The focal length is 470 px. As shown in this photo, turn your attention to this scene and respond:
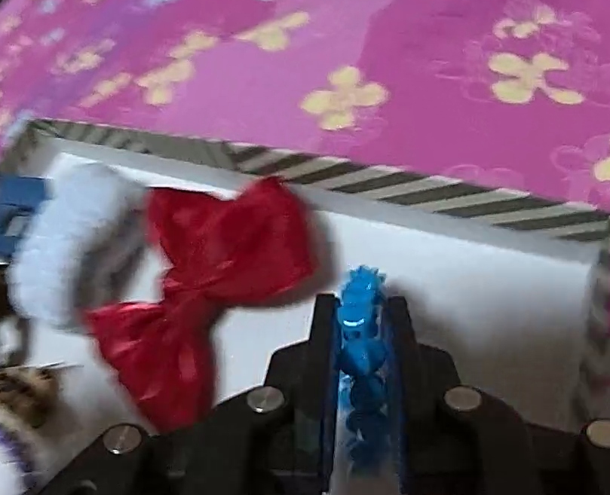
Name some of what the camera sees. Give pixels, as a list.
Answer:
- blue bead bracelet (361,354)

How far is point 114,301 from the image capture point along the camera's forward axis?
206mm

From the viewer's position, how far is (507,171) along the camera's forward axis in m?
0.177

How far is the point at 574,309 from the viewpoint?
0.453ft

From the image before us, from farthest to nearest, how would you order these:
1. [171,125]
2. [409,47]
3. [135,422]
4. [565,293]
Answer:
[171,125], [409,47], [135,422], [565,293]

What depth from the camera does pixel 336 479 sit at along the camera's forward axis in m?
0.141

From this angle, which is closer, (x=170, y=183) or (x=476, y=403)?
(x=476, y=403)

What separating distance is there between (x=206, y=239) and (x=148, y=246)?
54 mm

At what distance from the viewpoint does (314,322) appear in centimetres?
10.6

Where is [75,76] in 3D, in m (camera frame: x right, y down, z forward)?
(-0.208, -0.143, 0.353)

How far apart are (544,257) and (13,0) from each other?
77.9 centimetres

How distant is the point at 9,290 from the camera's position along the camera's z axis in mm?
209

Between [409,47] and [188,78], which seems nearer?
[409,47]

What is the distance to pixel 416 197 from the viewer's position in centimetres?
15.5

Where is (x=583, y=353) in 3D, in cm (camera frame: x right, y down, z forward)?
(8.1, 3.4, 11.7)

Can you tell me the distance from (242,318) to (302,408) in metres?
0.104

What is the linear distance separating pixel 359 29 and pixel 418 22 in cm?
3.3

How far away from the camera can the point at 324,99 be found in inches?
9.01
